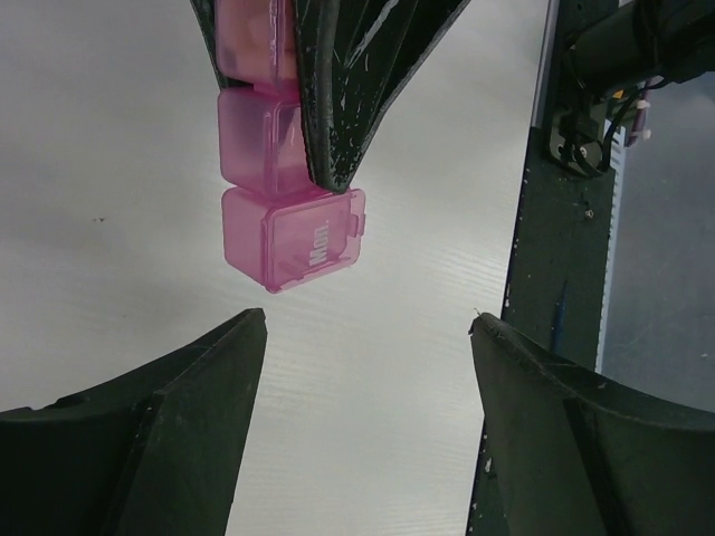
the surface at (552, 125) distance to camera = 0.361m
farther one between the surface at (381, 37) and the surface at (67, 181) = the surface at (67, 181)
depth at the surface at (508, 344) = 0.113m
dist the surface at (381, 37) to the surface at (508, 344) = 0.086m
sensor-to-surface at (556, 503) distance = 0.082m
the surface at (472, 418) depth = 0.314m
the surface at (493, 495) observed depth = 0.318m
